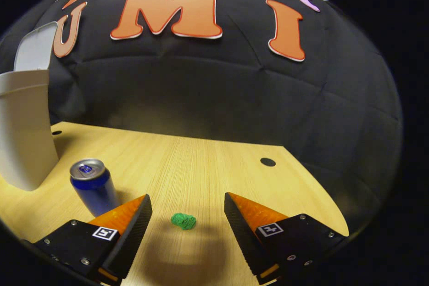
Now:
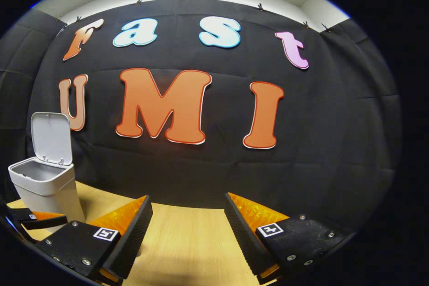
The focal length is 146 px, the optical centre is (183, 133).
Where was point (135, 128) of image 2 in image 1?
[134, 28]
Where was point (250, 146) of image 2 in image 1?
[277, 51]
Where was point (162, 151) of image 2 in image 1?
[167, 49]
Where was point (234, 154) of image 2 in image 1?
[259, 56]
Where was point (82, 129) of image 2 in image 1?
[71, 51]
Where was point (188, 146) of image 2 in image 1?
[201, 41]
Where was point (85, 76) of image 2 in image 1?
[84, 3]
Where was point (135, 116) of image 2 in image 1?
[135, 18]
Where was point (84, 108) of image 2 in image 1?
[77, 28]
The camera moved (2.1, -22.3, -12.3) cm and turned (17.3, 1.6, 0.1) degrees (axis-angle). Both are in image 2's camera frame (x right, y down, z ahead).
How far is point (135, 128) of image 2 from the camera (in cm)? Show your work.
In image 1: (134, 28)
Lens distortion: too large to triangulate
Depth by eye: about 53.2 cm
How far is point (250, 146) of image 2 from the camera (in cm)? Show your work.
In image 1: (277, 51)
Lens distortion: too large to triangulate
Depth by eye: about 50.0 cm
